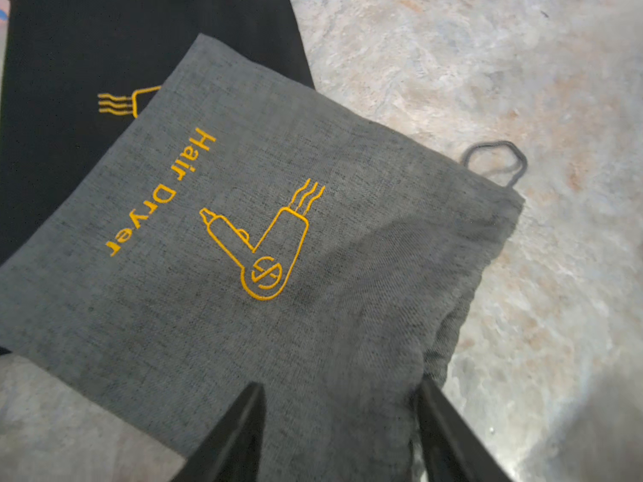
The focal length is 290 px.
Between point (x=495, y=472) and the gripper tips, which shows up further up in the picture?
the gripper tips
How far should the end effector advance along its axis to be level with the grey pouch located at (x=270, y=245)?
8.5 cm
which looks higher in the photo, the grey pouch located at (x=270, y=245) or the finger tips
the grey pouch located at (x=270, y=245)
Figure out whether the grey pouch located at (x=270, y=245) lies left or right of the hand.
left
